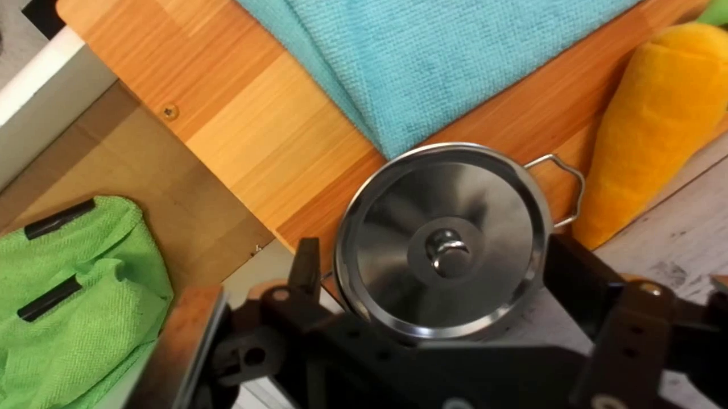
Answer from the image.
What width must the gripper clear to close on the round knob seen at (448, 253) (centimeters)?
1.9 centimetres

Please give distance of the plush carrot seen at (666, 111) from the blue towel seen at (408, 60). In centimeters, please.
11.5 centimetres

